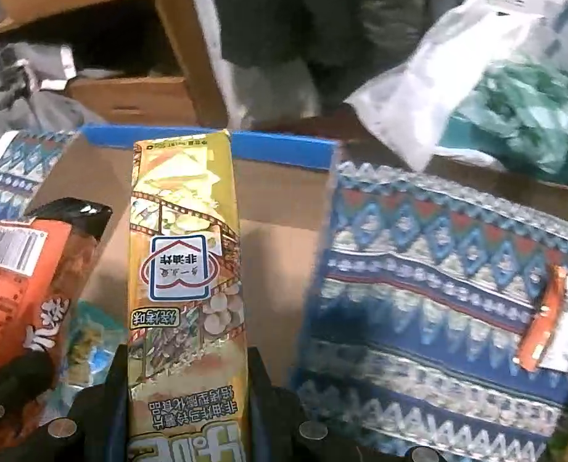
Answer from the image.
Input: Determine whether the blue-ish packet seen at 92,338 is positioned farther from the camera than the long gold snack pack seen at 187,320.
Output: Yep.
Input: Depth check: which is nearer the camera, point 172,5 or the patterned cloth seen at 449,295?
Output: The patterned cloth seen at 449,295.
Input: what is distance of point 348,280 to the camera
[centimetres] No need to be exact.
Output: Around 31 centimetres.
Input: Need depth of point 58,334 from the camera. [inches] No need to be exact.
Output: Around 5 inches.
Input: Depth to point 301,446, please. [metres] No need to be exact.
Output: Around 0.07 metres.
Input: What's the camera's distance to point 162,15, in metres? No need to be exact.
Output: Around 0.60 metres.
